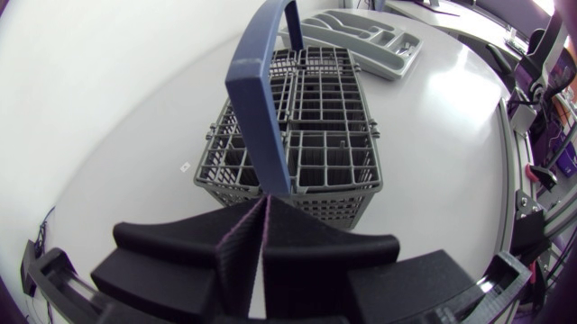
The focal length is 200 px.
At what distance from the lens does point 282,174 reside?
0.400 ft

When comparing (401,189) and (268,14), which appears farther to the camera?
(401,189)

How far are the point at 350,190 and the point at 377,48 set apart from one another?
1.387 ft

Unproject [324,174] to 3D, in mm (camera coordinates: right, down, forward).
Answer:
(32, 20, 144)

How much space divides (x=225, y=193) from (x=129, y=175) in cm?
32.6

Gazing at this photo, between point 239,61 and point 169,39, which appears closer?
point 239,61

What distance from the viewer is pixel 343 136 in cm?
16.4

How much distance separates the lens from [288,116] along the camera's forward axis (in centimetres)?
18.8

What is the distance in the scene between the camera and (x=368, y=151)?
0.147m

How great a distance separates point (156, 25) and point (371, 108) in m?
0.633

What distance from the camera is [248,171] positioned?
0.167 meters

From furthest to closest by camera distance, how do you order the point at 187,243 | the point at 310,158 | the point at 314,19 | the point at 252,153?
the point at 314,19
the point at 310,158
the point at 252,153
the point at 187,243

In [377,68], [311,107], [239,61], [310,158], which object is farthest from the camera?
[377,68]

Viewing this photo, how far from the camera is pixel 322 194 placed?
13.6 centimetres

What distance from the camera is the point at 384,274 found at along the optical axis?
0.108ft

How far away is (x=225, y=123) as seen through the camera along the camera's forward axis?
7.99 inches

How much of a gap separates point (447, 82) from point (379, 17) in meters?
0.504

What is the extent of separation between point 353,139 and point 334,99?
51mm

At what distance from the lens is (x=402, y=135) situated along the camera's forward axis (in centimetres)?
29.0

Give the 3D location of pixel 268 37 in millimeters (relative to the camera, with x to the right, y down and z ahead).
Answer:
(-6, -54, 91)

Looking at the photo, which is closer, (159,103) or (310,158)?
(310,158)

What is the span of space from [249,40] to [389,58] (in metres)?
0.441

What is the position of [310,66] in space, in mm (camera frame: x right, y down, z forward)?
(38, -100, 238)
